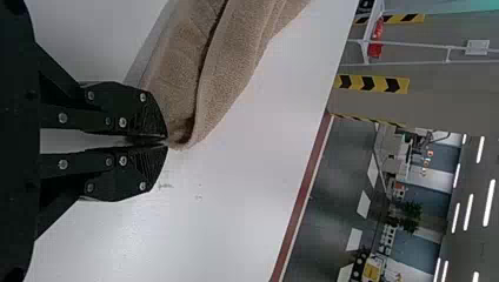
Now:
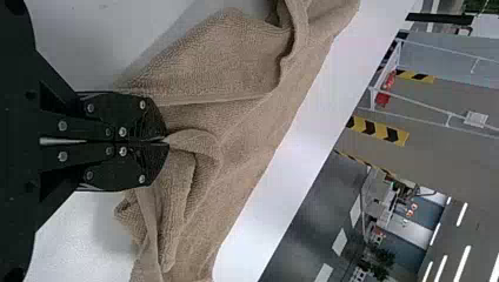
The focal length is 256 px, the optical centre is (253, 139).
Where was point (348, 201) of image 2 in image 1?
[364, 163]
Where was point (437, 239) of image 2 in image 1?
[459, 180]
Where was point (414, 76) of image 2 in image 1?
[404, 19]
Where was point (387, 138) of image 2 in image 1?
[388, 89]
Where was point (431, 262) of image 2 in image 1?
[458, 204]
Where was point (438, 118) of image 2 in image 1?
[437, 55]
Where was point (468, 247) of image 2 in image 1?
[493, 181]
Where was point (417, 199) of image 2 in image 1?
[431, 145]
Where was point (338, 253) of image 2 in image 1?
[364, 215]
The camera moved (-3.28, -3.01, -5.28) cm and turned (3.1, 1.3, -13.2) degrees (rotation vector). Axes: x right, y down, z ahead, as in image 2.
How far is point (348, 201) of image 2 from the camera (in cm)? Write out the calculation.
In image 1: (364, 163)
Lens distortion: small
With the camera's turn undone = (364, 163) rotated by (-3.1, -1.3, 13.2) degrees = (348, 201)
Disparity in x = 348 - 348 = 0 px, too small to triangulate
Depth by eye: about 563.0 cm
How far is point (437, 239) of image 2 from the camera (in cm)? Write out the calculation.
In image 1: (459, 180)
Lens distortion: small
With the camera's turn undone = (459, 180) rotated by (-3.1, -1.3, 13.2) degrees = (436, 239)
Disparity in x = 436 - 437 = -1 px, too small to triangulate
Depth by eye: about 1057.1 cm
